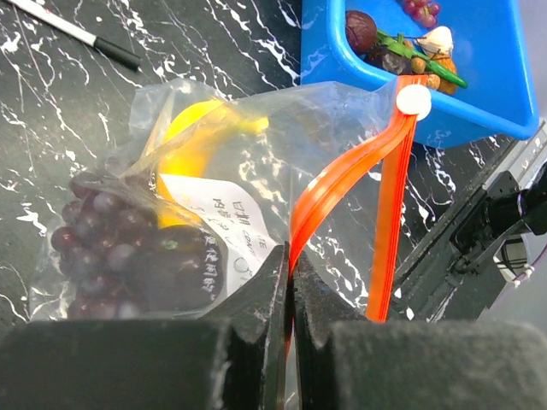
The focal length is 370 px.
What depth does the camera see the spot at (15,207) at? A rough figure will do. -> It's 12 inches away.
Does the camera see the spot at (308,32) from a shorter distance than the spot at (477,149)? -> Yep.
Which is nearer in depth, the spot at (397,25) or the spot at (368,262)? -> I'd say the spot at (368,262).
Report the point-to-point distance between the spot at (397,25) and the spot at (15,207). A rough figure will do. -> Straight line: 22 inches.
